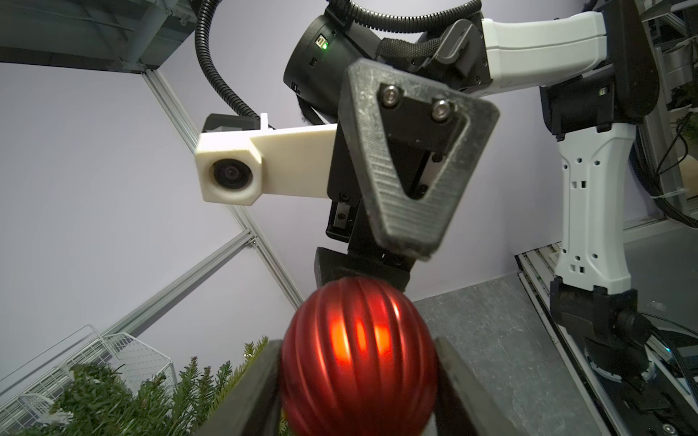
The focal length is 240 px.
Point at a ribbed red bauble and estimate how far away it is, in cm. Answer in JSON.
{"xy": [357, 382], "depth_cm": 6.6}
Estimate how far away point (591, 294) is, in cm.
29.6
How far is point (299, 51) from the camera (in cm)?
16.3
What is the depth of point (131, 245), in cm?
56.4
